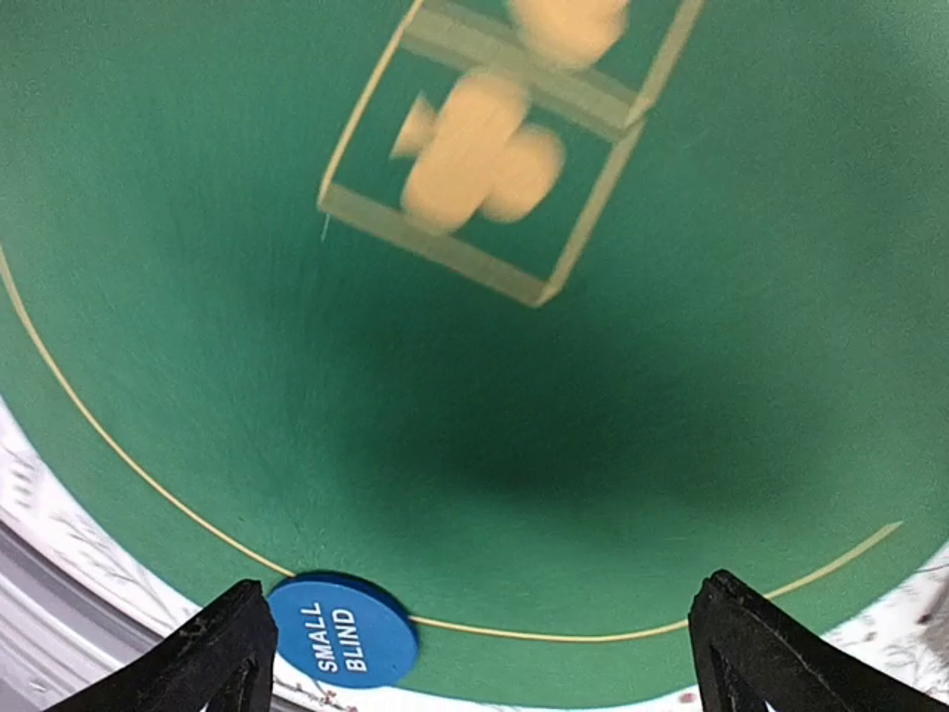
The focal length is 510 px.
The side of the gripper that the blue disc is on is the left.
Moving straight along its axis, the tool tip reaches the level of the blue disc after 2.1cm.
